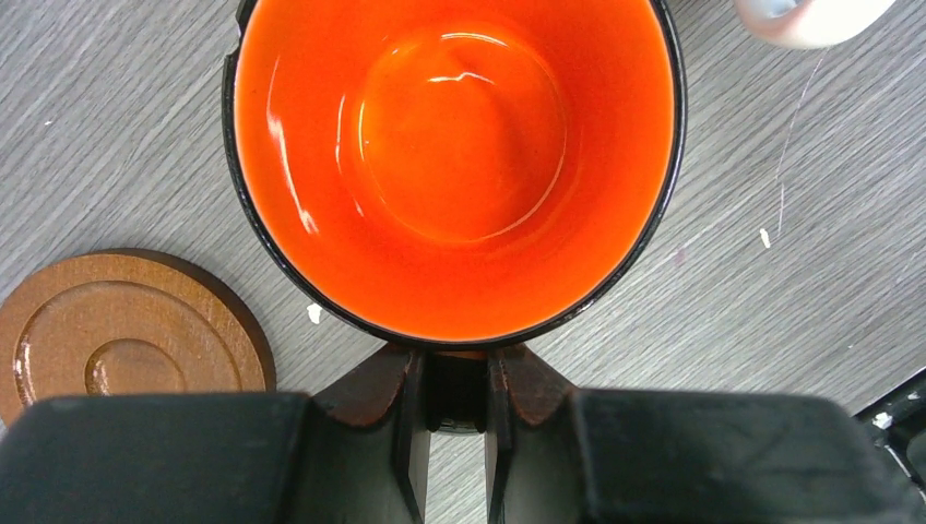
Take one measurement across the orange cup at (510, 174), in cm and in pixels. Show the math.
True size ≈ 8.7 cm
Edge pixels: (233, 174), (676, 174)
Size in pixels = 676 − 233 = 443 px
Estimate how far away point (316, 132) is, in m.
0.11
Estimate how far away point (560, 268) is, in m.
0.11
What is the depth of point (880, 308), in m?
0.20
